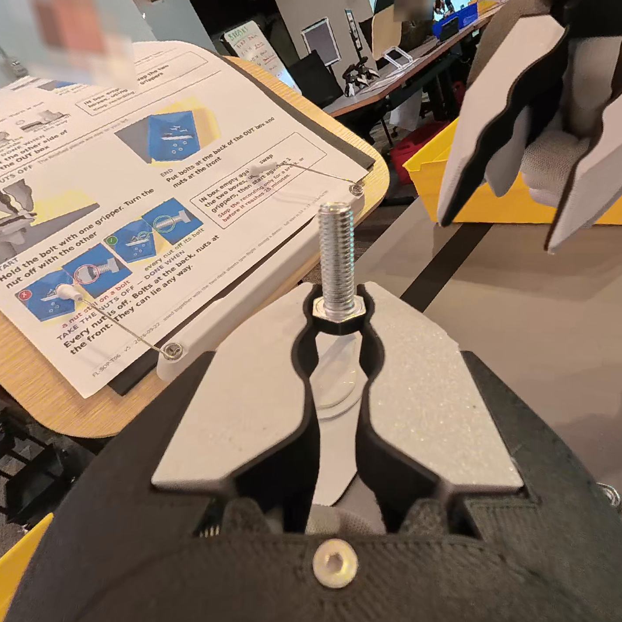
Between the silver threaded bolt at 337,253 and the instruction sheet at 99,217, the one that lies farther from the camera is the instruction sheet.
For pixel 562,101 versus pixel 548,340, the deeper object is pixel 548,340.
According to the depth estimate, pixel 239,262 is 272 millimeters from the camera.
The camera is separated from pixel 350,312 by 107 millimeters.
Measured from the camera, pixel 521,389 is 281 millimeters away.
